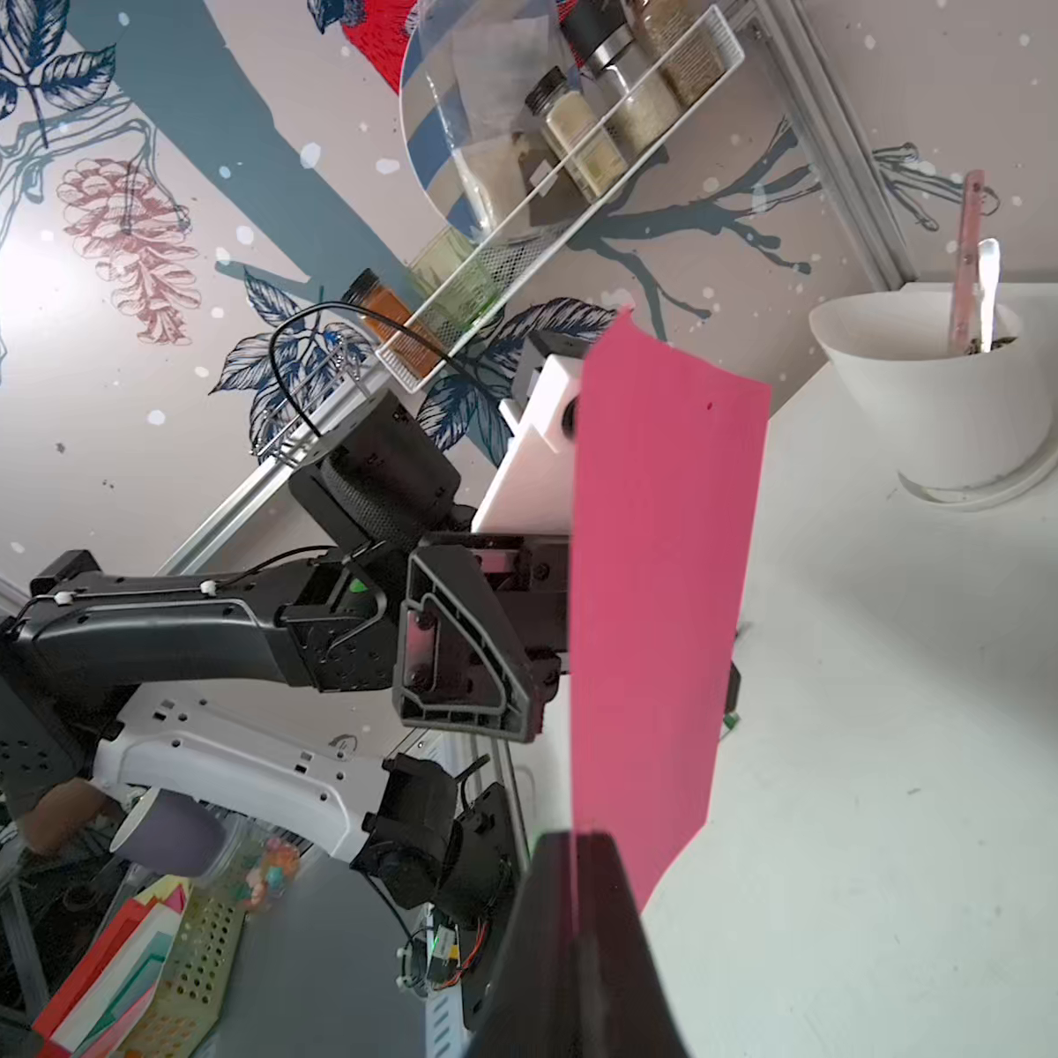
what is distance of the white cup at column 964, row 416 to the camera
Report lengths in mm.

409 millimetres

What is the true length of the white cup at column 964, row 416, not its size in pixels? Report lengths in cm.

17.2 centimetres

